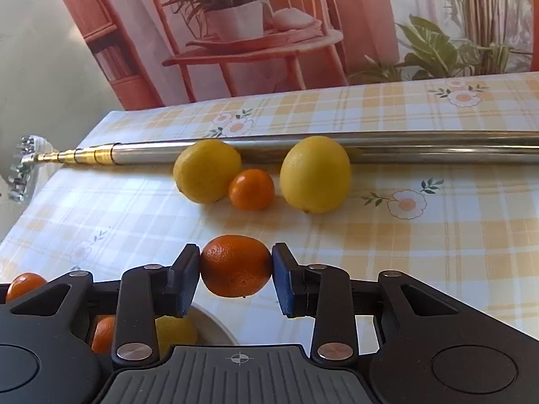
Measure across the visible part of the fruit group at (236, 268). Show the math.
Real size ≈ 2.5 cm
Edges: (236, 235), (236, 297)
Apparent size = 297 − 235 = 62 px
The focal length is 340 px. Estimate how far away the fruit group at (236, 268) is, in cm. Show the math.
Depth = focal length × real size ÷ apparent size = 340 × 2.5 ÷ 62 = 13.7 cm
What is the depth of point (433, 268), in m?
0.192
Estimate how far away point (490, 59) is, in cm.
47.8
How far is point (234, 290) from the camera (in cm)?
12.7
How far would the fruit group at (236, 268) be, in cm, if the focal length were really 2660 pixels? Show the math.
Depth = focal length × real size ÷ apparent size = 2660 × 2.5 ÷ 62 = 107.3 cm
